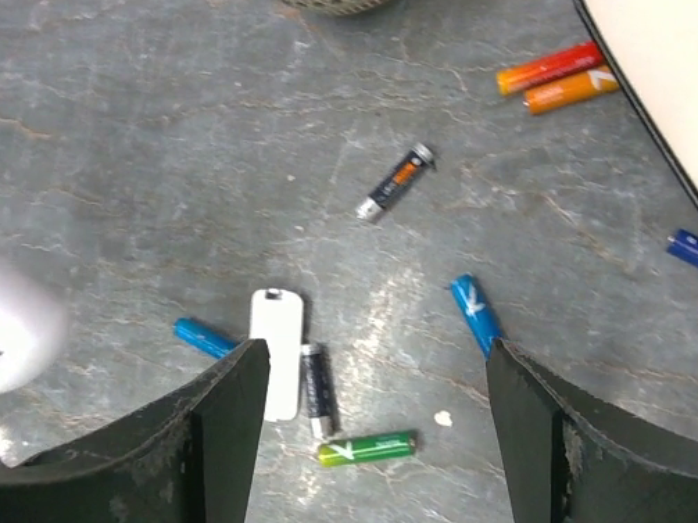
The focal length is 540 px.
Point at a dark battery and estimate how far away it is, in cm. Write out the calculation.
Location: (317, 378)
Edges: (312, 345), (324, 438)
Span in the image = √((324 − 312)² + (438 − 345)²) = 94 px
Real span ≈ 4.2 cm
Depth = focal length × real span / span in the image = 540 × 4.2 / 94 = 24.1 cm
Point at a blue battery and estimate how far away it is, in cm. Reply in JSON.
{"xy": [483, 322], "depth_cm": 22.3}
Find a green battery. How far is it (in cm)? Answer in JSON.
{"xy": [396, 444], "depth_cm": 22.9}
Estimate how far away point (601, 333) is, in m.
0.216
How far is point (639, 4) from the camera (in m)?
0.203
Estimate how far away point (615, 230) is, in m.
0.218
